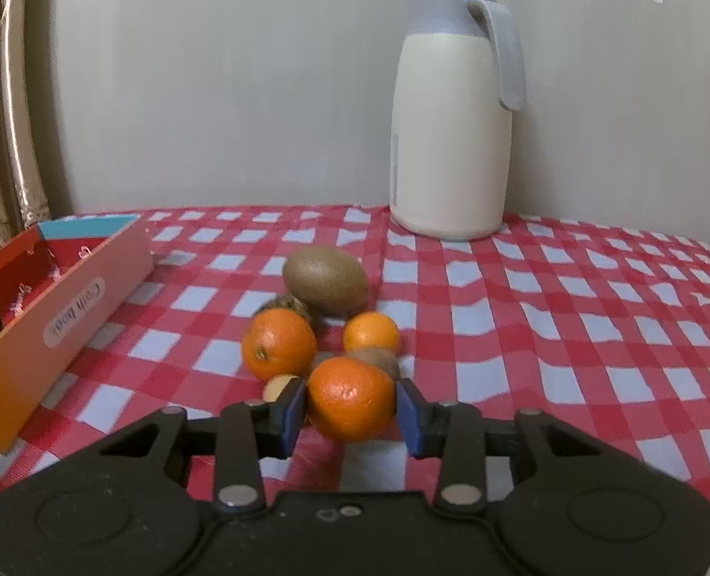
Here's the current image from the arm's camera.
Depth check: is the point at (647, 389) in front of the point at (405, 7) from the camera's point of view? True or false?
true
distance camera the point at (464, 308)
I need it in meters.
0.274
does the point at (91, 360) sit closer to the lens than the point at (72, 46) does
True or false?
true
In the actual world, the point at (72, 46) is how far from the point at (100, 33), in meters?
0.076
